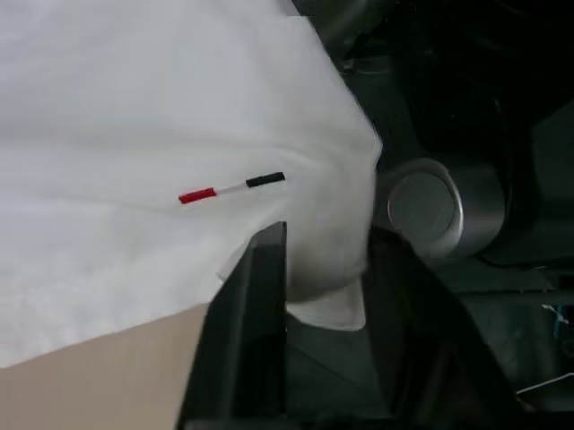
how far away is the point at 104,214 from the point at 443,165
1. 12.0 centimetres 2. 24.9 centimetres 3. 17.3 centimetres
2
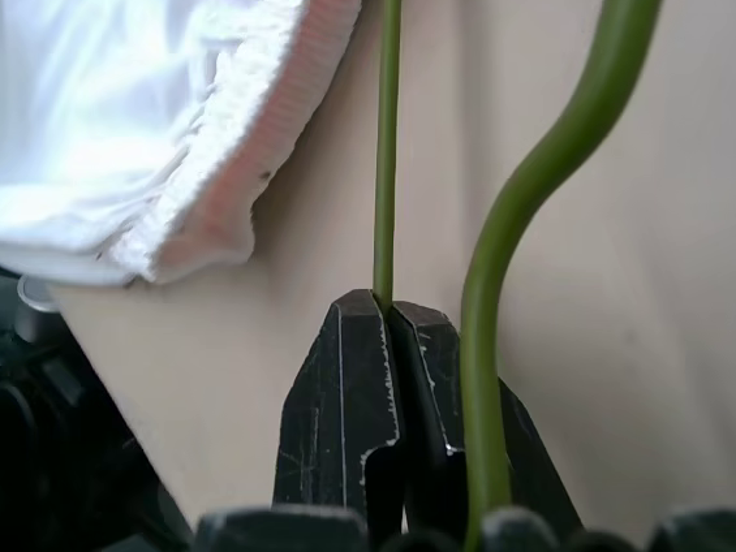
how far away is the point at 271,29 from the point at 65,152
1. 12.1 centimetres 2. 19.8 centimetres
1
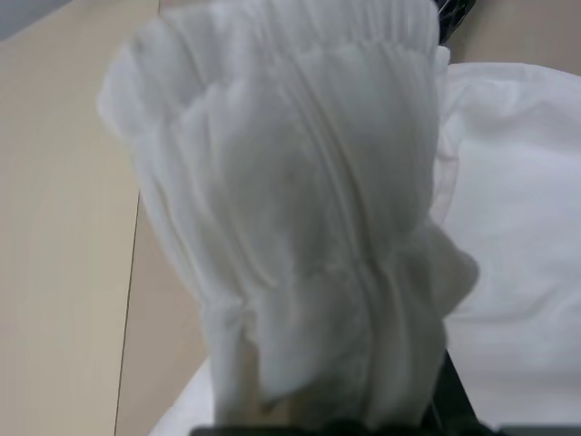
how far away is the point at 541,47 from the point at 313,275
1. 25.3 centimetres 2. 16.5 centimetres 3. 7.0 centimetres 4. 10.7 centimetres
1
